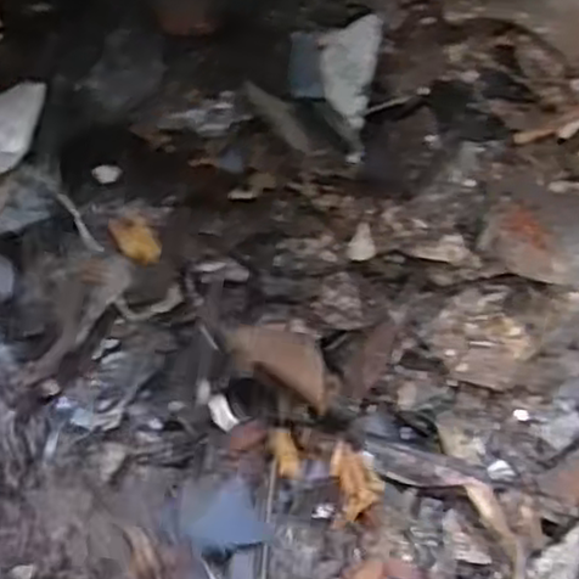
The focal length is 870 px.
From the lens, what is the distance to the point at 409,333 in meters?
0.843

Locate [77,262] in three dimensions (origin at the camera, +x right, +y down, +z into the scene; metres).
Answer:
(-0.168, -0.020, 0.681)

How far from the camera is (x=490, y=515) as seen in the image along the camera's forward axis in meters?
0.791

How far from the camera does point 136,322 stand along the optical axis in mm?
763

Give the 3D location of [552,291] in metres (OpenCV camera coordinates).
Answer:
(0.226, 0.004, 0.771)

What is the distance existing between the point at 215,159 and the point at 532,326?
0.310 metres

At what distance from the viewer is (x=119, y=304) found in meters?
0.711

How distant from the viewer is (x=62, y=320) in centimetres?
67.7

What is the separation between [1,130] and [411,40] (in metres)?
0.333

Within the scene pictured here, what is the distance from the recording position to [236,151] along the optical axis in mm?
718

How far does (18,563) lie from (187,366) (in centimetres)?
23.3

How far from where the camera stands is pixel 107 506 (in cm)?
73.9

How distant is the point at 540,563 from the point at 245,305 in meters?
0.362

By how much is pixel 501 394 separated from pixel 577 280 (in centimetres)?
13.2

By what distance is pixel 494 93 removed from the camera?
2.479 ft

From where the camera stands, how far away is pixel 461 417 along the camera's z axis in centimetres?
82.4

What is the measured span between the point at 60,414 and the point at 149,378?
0.325 ft

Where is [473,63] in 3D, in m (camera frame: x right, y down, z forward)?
(0.151, -0.184, 0.755)
